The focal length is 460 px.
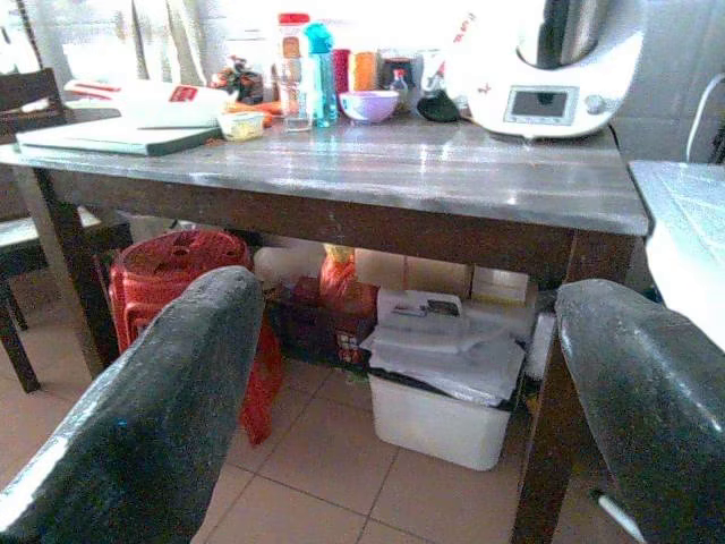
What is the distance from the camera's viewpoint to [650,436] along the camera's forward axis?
2.74 inches

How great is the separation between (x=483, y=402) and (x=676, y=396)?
0.885 metres

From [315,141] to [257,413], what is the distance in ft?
2.055

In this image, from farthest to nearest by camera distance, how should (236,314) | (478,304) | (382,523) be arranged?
(478,304) > (382,523) > (236,314)

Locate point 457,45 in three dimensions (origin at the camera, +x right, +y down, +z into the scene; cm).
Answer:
(20.4, -48.4, 100.5)

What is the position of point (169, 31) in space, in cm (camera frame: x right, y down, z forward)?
(-54.6, -66.3, 128.7)

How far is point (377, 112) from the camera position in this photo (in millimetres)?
990

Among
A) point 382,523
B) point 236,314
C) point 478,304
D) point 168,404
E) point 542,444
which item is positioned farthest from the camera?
point 478,304

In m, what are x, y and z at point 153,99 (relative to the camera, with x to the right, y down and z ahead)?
(-0.405, -0.324, 0.883)

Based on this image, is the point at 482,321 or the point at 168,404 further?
the point at 482,321

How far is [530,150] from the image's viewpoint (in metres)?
0.718

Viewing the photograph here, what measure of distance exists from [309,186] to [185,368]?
52.4 cm

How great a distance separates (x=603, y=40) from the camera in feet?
2.523

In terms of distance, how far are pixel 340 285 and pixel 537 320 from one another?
507mm

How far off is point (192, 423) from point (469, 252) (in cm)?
50.6

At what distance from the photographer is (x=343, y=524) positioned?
2.996ft

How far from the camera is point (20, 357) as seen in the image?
1.226 m

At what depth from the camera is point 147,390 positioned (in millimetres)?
60

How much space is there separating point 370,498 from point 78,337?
75.9cm

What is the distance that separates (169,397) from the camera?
2.40 inches

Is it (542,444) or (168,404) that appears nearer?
(168,404)

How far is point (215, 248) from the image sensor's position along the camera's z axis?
3.364ft

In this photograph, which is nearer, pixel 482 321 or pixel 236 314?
pixel 236 314
